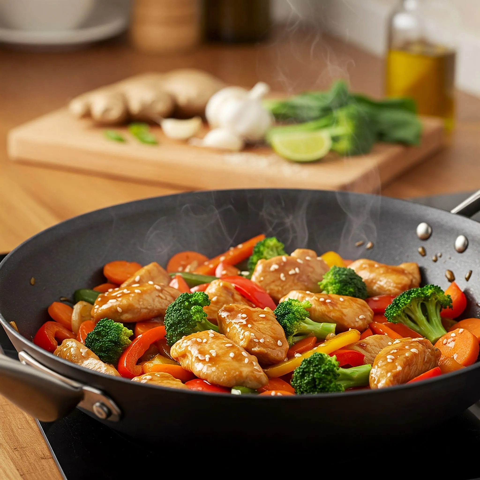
(1) How far into the scene is the carrot stick seen at 230,256, counting from the camera?
1: 136.3 cm
2: 74.4 cm
Solution: 2
(2) Give the depth of the lime wedge relative to the camera.
1: 97.0 cm
2: 188.9 cm
Solution: 1
(3) Between the carrot stick seen at 230,256 and the lime wedge seen at 302,145, what's the distance?
1: 100.3 cm
2: 63.4 cm
3: 40.1 cm
4: 25.4 cm
Solution: 4
(4) What distance separates point 3,148 from the camera?
1: 301.1 cm
2: 500.8 cm
3: 181.0 cm
4: 108.8 cm
Solution: 4
(5) What is the depth value of the peeled garlic clove seen at 221,140?
1: 55.0 cm
2: 99.1 cm
Solution: 2
(6) Say the depth of the broccoli floret seen at 327,375.
1: 112.9 cm
2: 224.1 cm
3: 56.9 cm
Solution: 3
(7) What is the true 3D distance from the cooked chicken piece seen at 219,360 to the broccoli floret seen at 327,375?
1: 5.8 cm
2: 8.2 cm
Solution: 1
(8) Distance from camera: which is greater, the cooked chicken piece seen at 219,360 or point 125,165?
1: the cooked chicken piece seen at 219,360
2: point 125,165
Solution: 2
